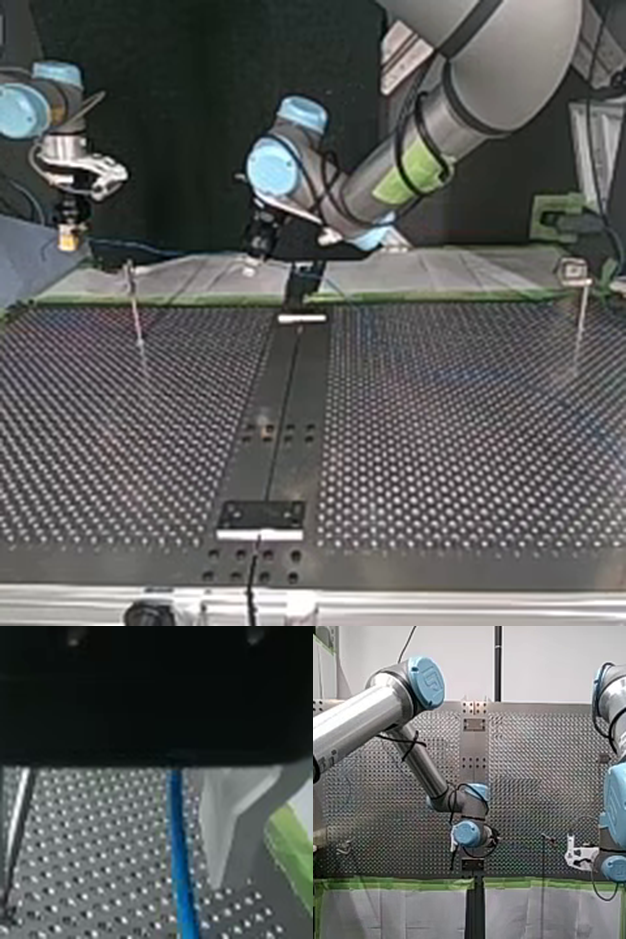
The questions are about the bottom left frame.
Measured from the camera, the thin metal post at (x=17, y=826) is 0.406 m away.
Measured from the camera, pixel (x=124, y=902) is 0.474 m away.
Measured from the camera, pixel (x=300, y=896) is 0.557 m away.
